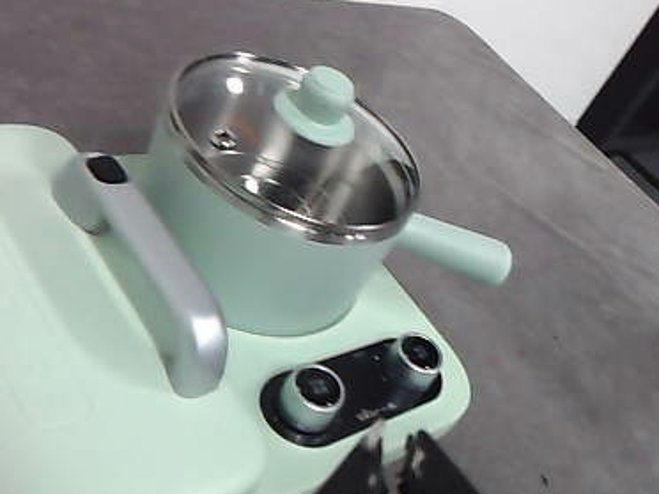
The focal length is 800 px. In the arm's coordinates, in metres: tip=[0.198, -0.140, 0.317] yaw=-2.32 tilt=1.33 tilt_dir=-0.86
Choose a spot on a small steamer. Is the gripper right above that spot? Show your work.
Small steamer: pixel (280, 220)
Going straight down, the gripper lands: below the image
Error right in the image ≈ -0.006 m
Error up in the image ≈ 0.266 m
Image right, in the arm's axes = (cos(yaw), sin(yaw)) = (cos(-2.32), sin(-2.32)) = (-0.681, -0.732)
Image up, in the arm's axes = (-sin(yaw), cos(yaw)) = (0.732, -0.681)
Move = error right × image right + error up × image up = -0.006 × (-0.681, -0.732) + 0.266 × (0.732, -0.681) = (0.199, -0.177) m
New position = tip + move = (0.198, -0.140) + (0.199, -0.177) = (0.397, -0.317) m
Distance to move = √(0.199² + (-0.177)²) = 0.266 m
Lined up (within 0.02 m)? 0.266 ≥ 0.02, so no
